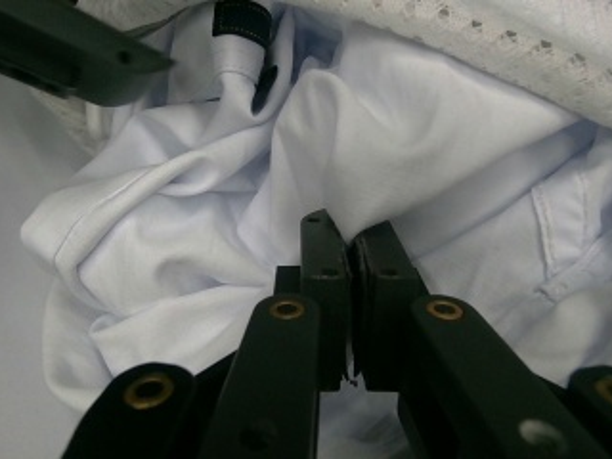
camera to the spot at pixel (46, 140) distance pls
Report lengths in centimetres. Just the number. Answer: 18.8
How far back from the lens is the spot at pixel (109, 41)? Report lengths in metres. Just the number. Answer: 0.100
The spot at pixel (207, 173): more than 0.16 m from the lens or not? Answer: No
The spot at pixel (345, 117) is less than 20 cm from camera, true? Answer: Yes
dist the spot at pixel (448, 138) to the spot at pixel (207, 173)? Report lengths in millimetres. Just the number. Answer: 61
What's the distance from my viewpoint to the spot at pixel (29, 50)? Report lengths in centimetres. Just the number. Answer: 9.7
